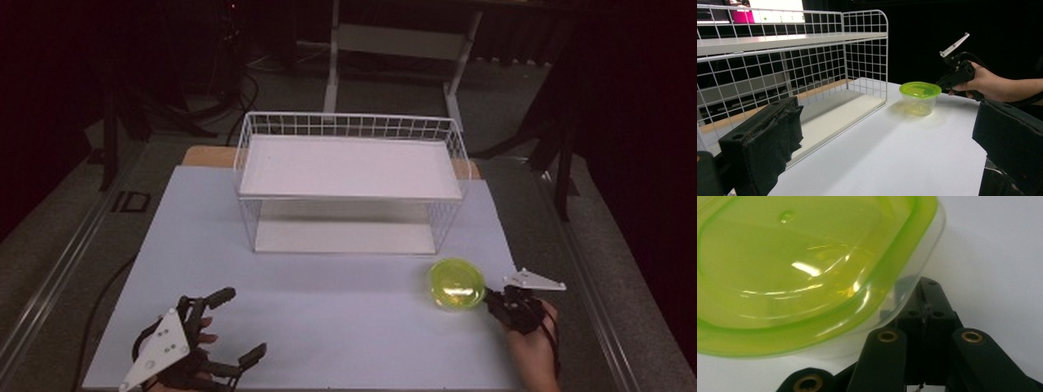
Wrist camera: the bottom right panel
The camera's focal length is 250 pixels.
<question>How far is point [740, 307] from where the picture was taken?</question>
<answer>Approximately 0.130 m</answer>
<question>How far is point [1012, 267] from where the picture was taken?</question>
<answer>Approximately 0.136 m</answer>
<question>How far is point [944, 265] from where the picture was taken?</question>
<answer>Approximately 0.142 m</answer>
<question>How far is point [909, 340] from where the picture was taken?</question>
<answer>Approximately 0.078 m</answer>
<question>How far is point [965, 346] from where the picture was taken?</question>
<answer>Approximately 0.068 m</answer>
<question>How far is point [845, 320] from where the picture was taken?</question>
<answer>Approximately 0.111 m</answer>
